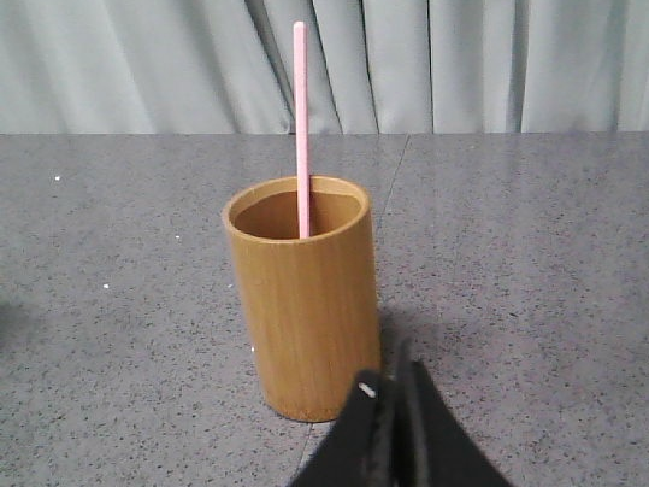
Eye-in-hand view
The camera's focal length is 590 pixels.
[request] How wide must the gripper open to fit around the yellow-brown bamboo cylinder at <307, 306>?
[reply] Approximately 0.076 m
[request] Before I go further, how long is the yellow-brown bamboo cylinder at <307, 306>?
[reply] Approximately 0.148 m
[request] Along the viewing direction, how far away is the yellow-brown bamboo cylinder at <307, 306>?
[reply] Approximately 0.314 m
